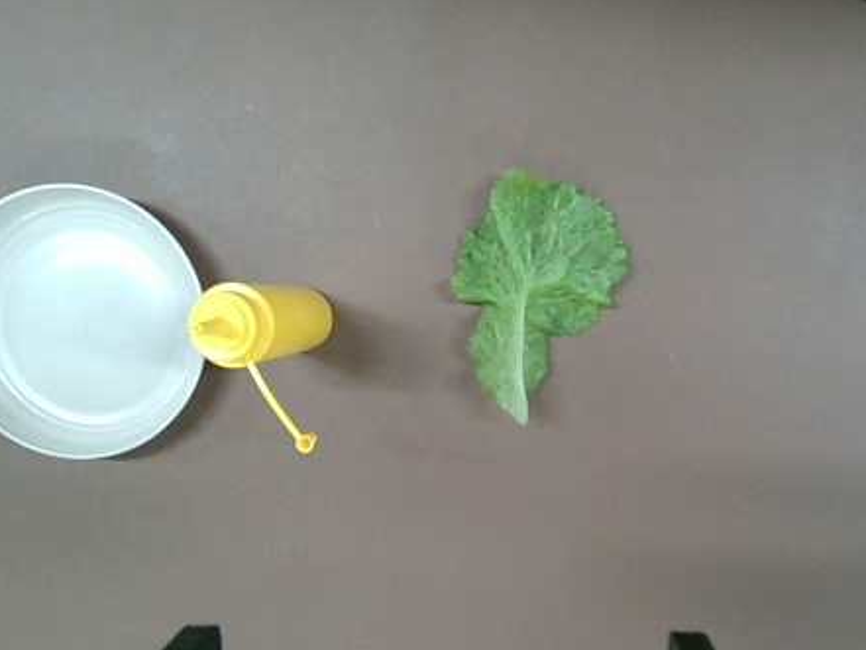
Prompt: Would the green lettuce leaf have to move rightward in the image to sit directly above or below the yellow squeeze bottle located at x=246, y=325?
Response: no

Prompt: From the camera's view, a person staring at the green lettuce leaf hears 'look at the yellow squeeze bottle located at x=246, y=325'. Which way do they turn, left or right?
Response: left

